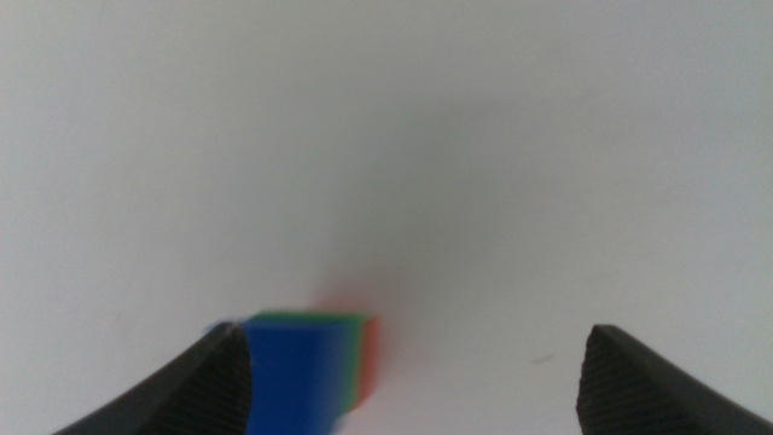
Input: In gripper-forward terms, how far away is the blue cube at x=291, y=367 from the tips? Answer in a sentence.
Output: I'd say 3.9 in.
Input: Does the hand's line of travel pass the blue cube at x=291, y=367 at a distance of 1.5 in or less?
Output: No
